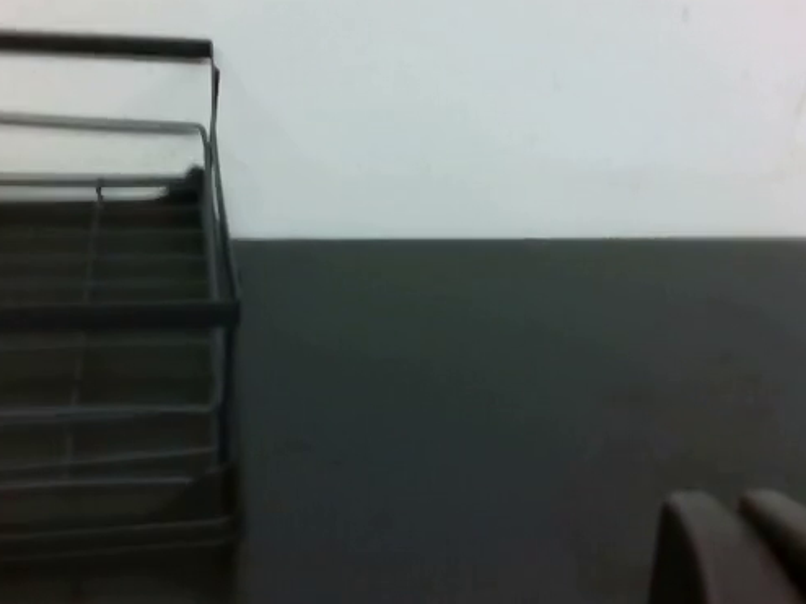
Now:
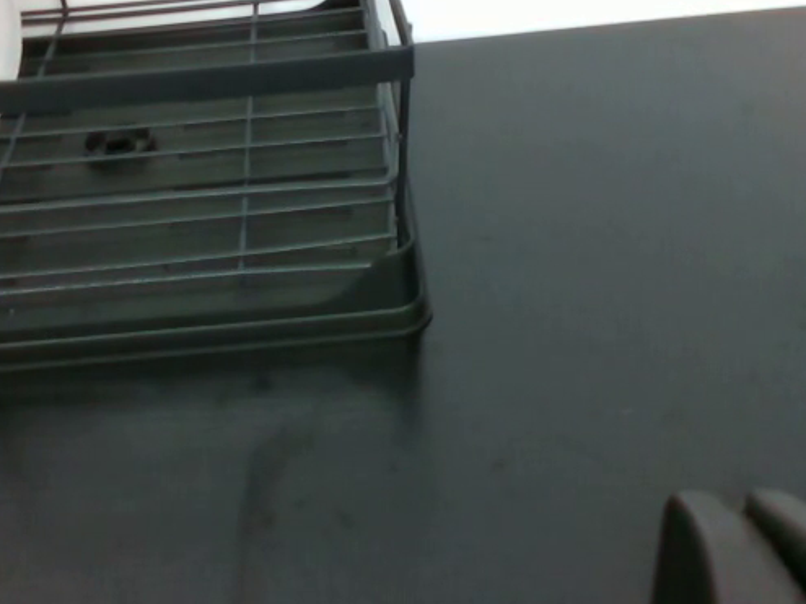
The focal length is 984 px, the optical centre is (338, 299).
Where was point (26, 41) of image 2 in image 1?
out of view
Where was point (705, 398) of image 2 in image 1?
out of view
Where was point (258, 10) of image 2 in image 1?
[101, 197]
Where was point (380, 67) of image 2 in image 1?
[207, 314]
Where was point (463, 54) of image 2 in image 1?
[292, 256]
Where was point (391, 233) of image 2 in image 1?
[213, 447]
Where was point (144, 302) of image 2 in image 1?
out of view
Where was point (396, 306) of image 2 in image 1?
[214, 517]
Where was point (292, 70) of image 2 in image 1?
[131, 318]
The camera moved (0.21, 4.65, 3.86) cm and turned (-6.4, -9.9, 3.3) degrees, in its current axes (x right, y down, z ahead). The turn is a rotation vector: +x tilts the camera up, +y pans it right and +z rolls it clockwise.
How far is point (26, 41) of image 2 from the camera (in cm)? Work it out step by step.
In image 1: out of view, so can't triangulate
Estimated depth ≈ 62.8 cm
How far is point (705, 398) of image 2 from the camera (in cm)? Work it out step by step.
In image 1: out of view, so can't triangulate
Estimated depth ≈ 38.6 cm
